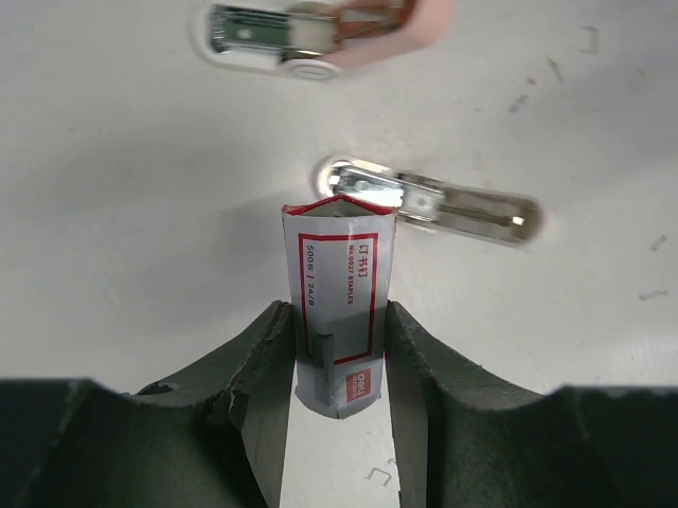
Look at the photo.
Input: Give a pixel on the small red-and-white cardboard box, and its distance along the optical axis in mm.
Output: 341,302, 128 mm
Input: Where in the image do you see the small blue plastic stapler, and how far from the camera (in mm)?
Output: There isn't a small blue plastic stapler in this view.
